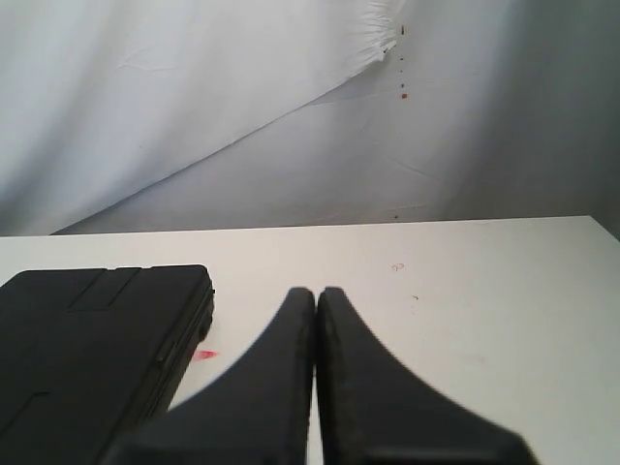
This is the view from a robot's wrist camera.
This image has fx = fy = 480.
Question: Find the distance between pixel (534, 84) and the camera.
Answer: 84.4 cm

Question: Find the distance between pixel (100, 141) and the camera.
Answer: 90.4 cm

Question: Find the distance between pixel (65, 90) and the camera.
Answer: 86.0 cm

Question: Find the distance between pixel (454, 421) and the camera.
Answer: 6.0 cm

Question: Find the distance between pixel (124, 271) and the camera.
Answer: 51.3 cm

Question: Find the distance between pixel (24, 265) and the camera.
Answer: 65.3 cm

